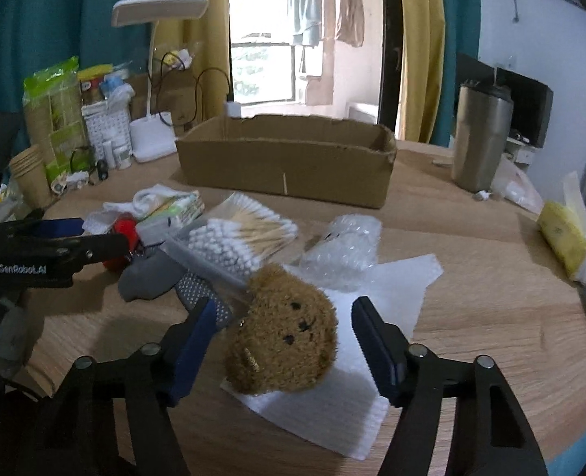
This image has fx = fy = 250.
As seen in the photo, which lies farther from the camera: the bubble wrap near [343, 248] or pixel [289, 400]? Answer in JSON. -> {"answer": "bubble wrap near [343, 248]"}
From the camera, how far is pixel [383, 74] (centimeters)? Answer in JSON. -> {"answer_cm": 99}
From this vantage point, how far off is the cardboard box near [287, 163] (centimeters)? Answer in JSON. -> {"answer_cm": 25}
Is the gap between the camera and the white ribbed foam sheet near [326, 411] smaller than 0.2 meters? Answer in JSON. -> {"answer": true}
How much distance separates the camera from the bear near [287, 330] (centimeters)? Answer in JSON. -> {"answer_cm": 11}
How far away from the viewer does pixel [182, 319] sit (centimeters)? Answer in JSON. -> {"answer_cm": 16}
